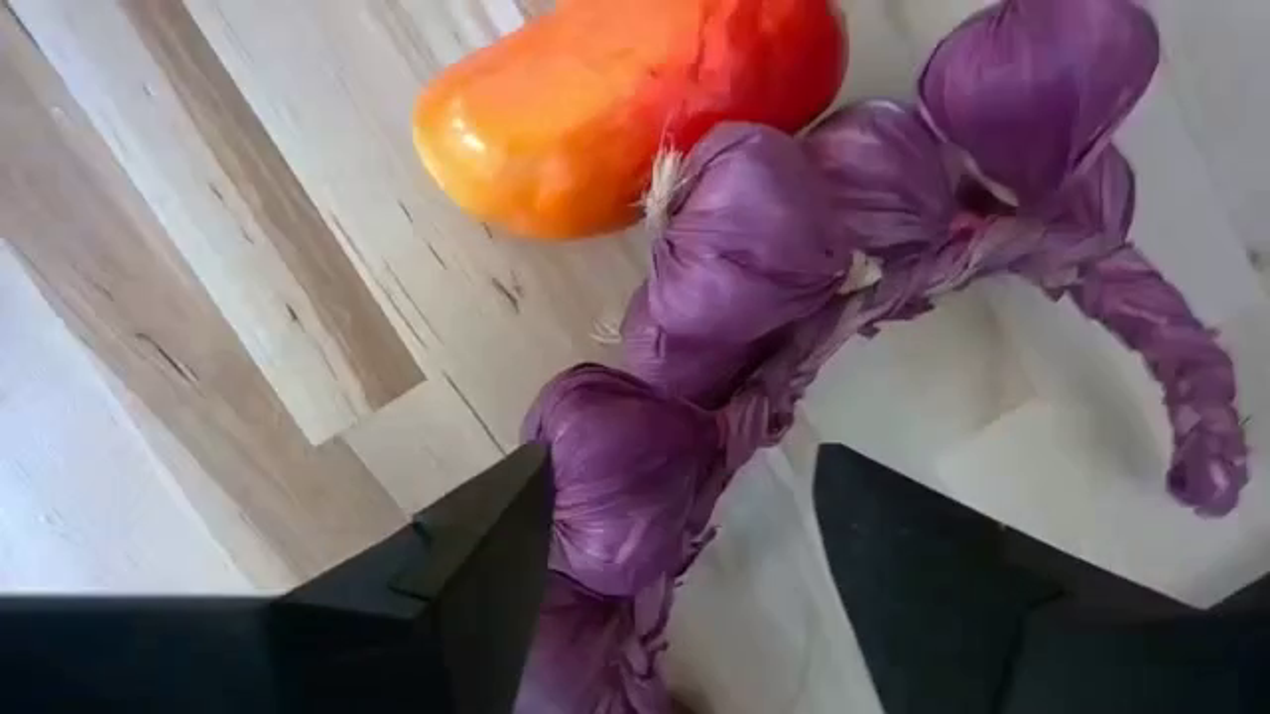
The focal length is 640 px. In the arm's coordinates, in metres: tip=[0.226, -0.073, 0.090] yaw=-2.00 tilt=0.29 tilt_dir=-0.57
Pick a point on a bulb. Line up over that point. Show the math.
Bulb: pixel (618, 476)
Going straight down, the gripper lands at: (681, 442)
Error right in the image ≈ -0.013 m
Error up in the image ≈ -0.005 m
Image right, in the arm's axes = (cos(yaw), sin(yaw)) = (cos(-2.00), sin(-2.00)) = (-0.416, -0.909)
Image up, in the arm's axes = (-sin(yaw), cos(yaw)) = (0.909, -0.416)
Move = error right × image right + error up × image up = -0.013 × (-0.416, -0.909) + (-0.005) × (0.909, -0.416) = (0.001, 0.014) m
Target = tip + move = (0.226, -0.073) + (0.001, 0.014) = (0.227, -0.059) m
Length of the move = √(0.001² + 0.014²) = 0.014 m
Lined up before the move (within 0.02 m)? 0.014 < 0.02, so yes
